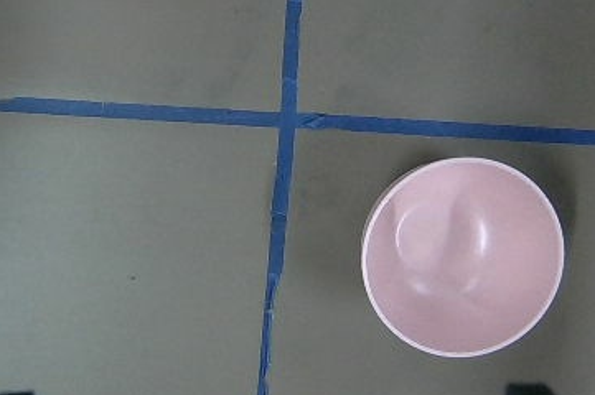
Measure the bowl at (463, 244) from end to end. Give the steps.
True size ≈ 11.7 cm
Endpoints: (361, 257), (562, 257)
Size in the image = 562 - 361 = 201 px
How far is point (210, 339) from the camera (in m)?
0.50
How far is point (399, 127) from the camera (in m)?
0.49
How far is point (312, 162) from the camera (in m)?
0.49
